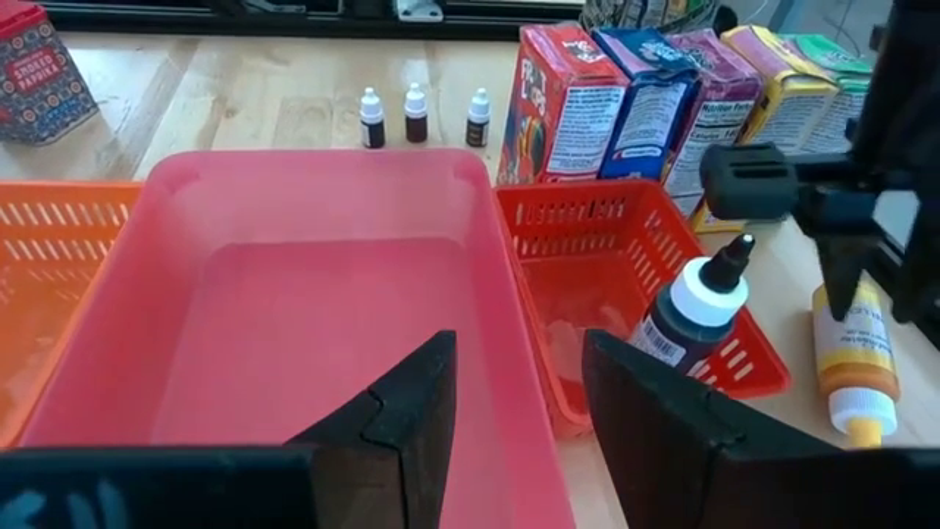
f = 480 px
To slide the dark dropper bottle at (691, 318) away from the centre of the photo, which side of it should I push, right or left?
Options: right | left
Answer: left
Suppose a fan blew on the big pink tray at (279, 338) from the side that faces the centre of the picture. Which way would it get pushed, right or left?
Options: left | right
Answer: left
